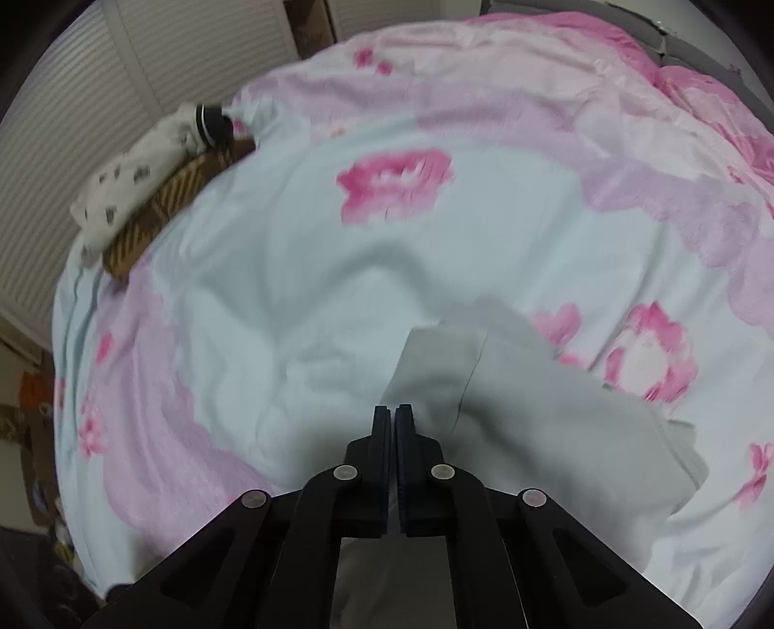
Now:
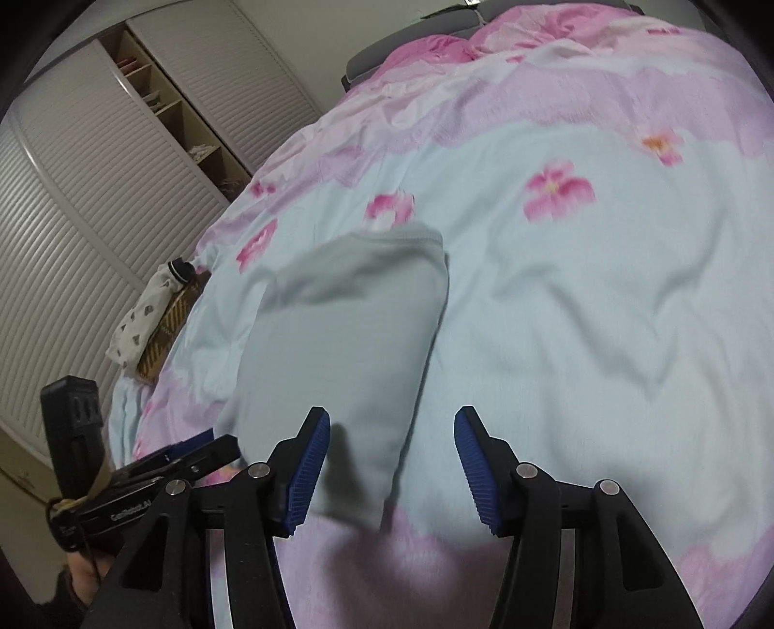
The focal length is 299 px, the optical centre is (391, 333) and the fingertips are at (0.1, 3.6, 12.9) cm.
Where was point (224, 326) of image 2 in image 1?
[275, 300]
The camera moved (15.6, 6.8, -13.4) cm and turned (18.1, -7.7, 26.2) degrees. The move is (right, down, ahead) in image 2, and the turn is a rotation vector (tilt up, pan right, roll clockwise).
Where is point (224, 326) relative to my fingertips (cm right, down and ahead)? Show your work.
In image 1: (275, 300)
Lens distortion: too large to triangulate
Depth ≈ 30.9 cm
Right of the camera ≈ -19.5 cm
Down from the camera ≈ -0.8 cm
From the fingertips = (right, down, depth) − fingertips = (-19.5, -0.8, 30.9) − (0.1, 3.6, 12.9) = (-19.6, -4.4, 18.0) cm
Between the fingers? no
